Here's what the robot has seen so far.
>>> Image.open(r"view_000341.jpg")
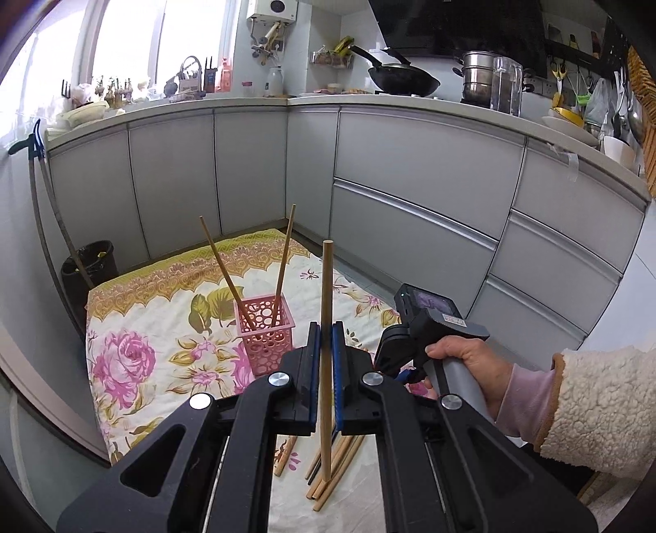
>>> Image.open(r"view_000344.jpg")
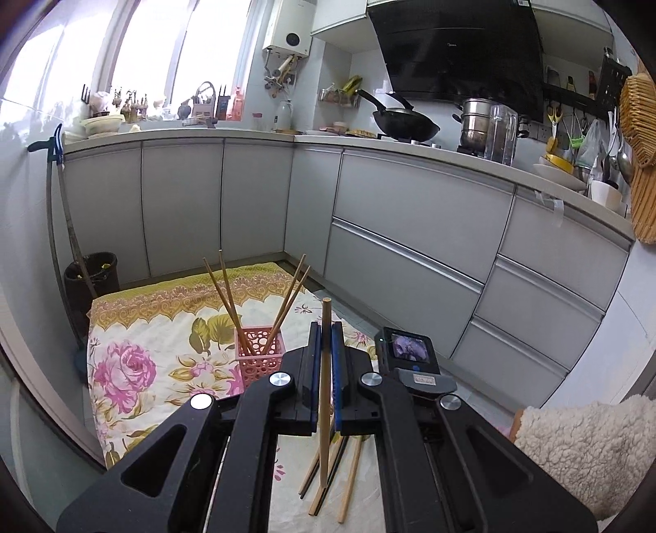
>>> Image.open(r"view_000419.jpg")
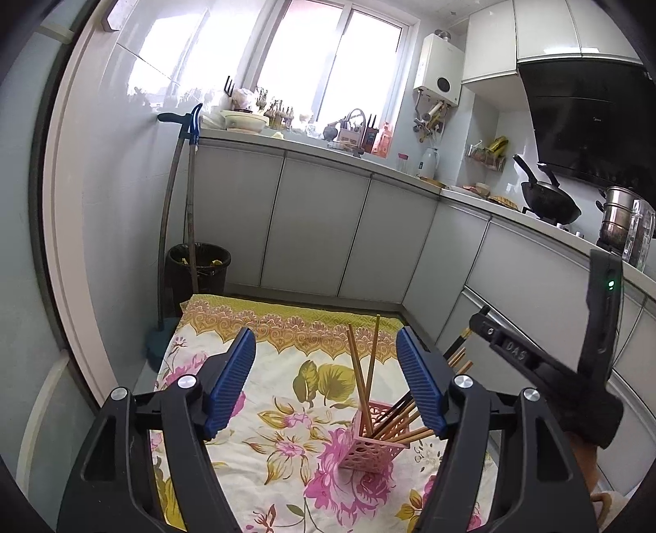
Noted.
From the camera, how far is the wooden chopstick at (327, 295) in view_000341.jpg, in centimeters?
14
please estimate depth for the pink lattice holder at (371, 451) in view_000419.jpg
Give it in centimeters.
27
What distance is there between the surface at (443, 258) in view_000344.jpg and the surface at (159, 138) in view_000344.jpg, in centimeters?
122
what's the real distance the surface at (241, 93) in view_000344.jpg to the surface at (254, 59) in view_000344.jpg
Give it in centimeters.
28
